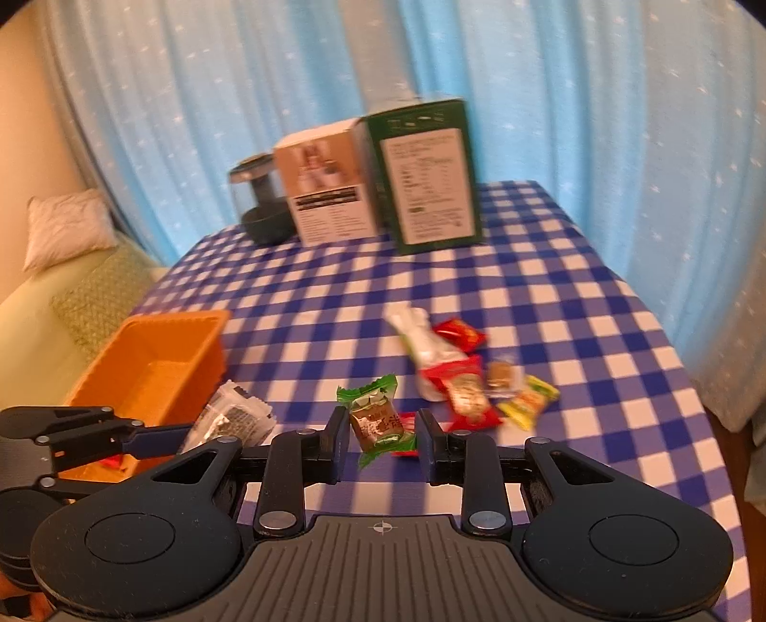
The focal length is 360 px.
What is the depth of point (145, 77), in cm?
71.4
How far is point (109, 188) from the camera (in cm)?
110.5
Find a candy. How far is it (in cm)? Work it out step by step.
Position in the image: (456, 331)
Edges: (442, 322), (478, 345)
Size in the image = sqrt((478 - 442)^2 + (345 - 322)^2) = 43 px
Actual size: about 4.2 cm
Depth = focal length * actual size / size in the image = 360 * 4.2 / 43 = 35.2 cm
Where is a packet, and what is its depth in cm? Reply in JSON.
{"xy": [376, 424], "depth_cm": 14.0}
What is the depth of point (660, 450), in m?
0.20
